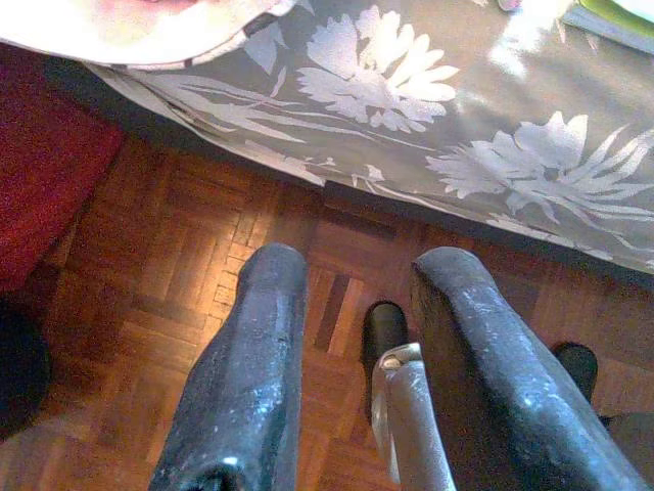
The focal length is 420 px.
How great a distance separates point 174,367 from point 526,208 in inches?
22.83

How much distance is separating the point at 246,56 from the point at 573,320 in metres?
0.641

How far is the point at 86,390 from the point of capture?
0.679 m

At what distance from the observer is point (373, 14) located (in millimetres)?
260

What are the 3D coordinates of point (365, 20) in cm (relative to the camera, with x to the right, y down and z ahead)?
(2.4, -14.6, 26.3)

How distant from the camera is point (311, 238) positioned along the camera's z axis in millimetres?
677

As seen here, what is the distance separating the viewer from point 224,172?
0.688m

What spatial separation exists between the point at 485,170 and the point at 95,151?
0.576 meters

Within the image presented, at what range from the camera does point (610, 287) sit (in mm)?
659

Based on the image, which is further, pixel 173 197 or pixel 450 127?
pixel 173 197

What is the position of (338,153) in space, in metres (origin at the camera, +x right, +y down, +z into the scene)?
(0.010, -0.092, 0.409)

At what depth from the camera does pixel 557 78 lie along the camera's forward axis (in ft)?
0.842

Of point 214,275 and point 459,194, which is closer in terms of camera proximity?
point 459,194

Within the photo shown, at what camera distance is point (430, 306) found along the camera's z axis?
0.089 meters

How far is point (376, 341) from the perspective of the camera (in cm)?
60.7

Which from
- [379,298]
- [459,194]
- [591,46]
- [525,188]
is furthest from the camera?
[379,298]

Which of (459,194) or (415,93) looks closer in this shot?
(415,93)

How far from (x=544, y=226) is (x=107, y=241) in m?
0.654

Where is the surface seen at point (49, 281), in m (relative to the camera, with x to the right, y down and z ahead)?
(-0.473, 0.060, 0.690)

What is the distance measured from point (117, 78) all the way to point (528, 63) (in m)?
0.363

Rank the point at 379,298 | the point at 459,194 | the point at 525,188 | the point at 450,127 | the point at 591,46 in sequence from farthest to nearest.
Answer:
the point at 379,298 → the point at 459,194 → the point at 525,188 → the point at 450,127 → the point at 591,46

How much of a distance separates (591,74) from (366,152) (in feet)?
0.619

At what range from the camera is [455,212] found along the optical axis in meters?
0.468
